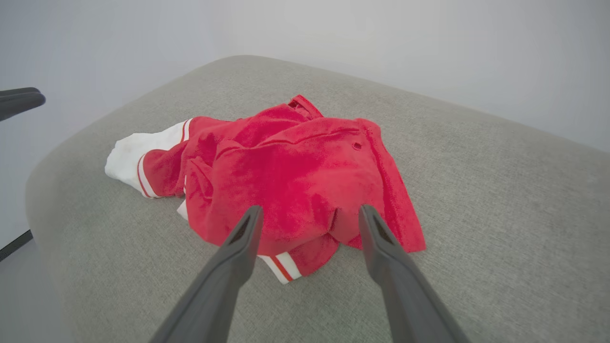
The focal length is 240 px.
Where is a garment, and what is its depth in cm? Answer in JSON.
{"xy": [301, 163], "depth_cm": 17.2}
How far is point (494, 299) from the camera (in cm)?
15.5
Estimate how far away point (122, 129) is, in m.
0.378
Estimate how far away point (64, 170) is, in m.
0.346
